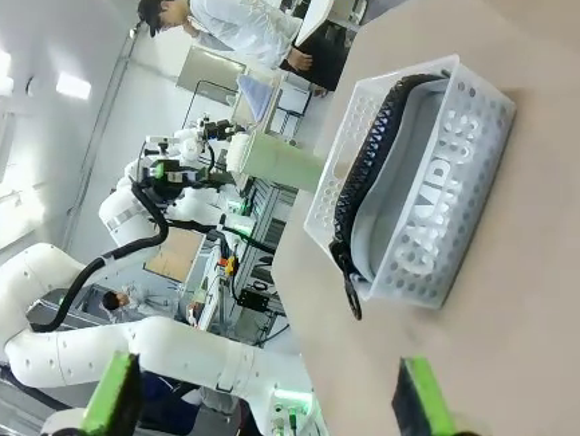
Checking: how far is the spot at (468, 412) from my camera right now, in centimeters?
About 32.2 cm.

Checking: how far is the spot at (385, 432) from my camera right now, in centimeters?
About 42.3 cm.

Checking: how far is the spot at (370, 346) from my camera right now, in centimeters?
About 52.0 cm.

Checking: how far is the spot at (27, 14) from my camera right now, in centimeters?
About 260.4 cm.

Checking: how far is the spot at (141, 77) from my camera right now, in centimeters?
About 496.8 cm.

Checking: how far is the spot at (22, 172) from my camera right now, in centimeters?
About 342.5 cm.

